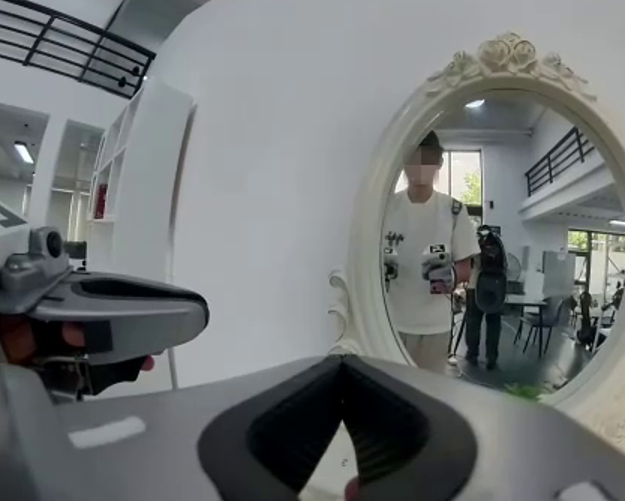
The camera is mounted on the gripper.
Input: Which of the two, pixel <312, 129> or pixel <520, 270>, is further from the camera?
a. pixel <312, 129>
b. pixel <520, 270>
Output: a.
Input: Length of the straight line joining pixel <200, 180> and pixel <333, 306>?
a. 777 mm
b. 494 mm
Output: a.
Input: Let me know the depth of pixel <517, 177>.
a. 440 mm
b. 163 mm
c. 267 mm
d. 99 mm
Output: c.
